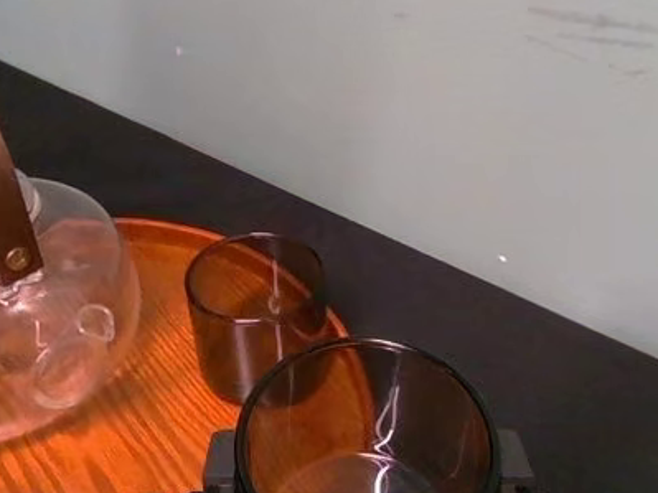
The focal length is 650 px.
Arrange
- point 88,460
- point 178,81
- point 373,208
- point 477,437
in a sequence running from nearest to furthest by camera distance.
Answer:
point 477,437
point 88,460
point 373,208
point 178,81

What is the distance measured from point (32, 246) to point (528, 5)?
25.9cm

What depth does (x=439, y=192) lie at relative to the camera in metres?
0.416

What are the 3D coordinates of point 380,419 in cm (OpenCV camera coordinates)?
(1.6, 5.4, 20.1)

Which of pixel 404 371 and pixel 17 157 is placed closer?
pixel 404 371

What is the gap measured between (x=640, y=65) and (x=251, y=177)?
0.302m

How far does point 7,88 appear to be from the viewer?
0.672 meters

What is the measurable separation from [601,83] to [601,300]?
0.127 metres

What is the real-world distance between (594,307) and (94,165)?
0.394 metres

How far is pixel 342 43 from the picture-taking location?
414 millimetres

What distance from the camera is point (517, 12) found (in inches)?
13.03

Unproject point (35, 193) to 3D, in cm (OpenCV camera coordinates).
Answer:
(-13.9, -2.5, 31.0)

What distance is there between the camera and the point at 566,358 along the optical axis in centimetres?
35.3

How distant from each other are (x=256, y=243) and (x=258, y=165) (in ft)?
0.673

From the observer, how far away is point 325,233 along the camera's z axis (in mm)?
455

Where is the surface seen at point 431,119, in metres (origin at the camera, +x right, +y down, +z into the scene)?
(0.062, -0.077, 0.396)

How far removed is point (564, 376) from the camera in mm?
342

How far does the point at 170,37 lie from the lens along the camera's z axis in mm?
526

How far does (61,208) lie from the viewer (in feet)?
1.039

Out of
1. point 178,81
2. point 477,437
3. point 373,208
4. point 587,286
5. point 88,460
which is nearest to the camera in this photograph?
point 477,437

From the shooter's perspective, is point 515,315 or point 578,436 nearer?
point 578,436

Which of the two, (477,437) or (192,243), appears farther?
(192,243)

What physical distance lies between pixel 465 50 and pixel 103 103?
406 mm
